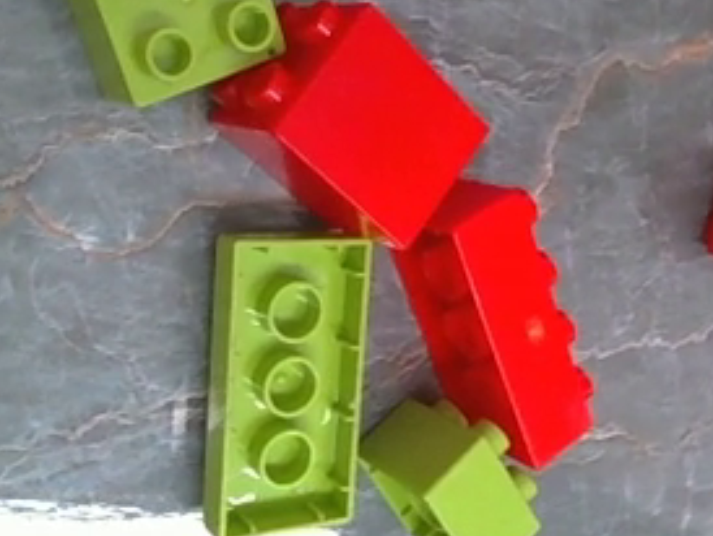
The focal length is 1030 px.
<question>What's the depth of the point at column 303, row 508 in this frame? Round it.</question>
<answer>Roughly 23 cm</answer>
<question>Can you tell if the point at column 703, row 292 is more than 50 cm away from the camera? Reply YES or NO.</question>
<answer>NO</answer>
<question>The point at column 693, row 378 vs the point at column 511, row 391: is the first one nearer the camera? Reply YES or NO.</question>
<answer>NO</answer>
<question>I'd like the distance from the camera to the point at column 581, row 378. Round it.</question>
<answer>Roughly 24 cm</answer>
